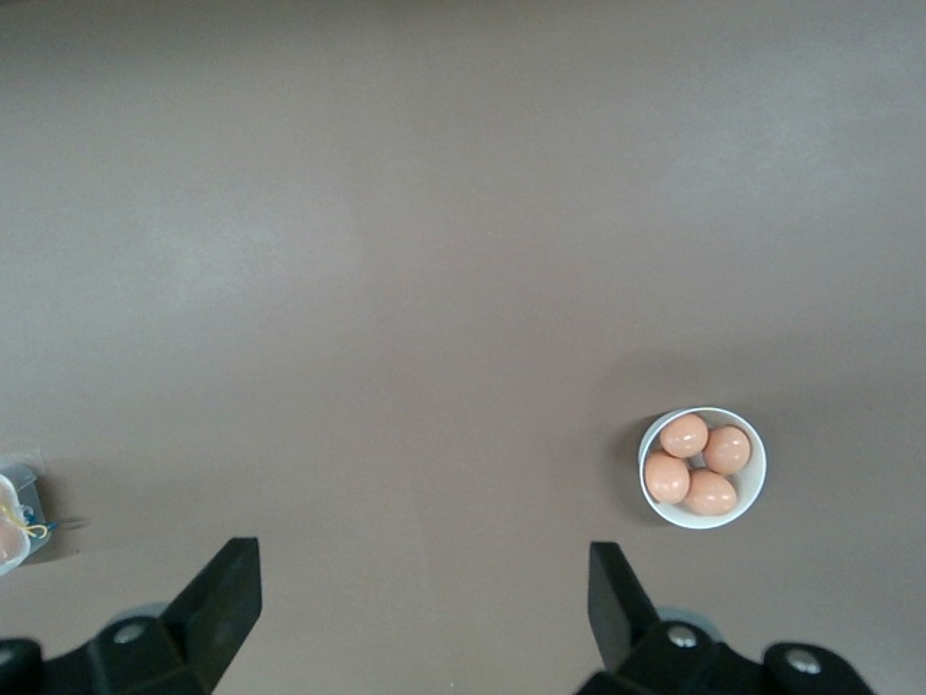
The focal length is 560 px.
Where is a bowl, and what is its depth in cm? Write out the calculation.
Position in the image: (747, 481)
Edges: (702, 407), (702, 529)
Size in pixels = 529 − 407 = 122 px
Physical size ≈ 11.5 cm
Distance = focal length × physical size / size in pixels = 560 × 11.5 / 122 = 52.8 cm
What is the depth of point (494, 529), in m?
0.581
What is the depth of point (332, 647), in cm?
60.2
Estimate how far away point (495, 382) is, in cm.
56.1
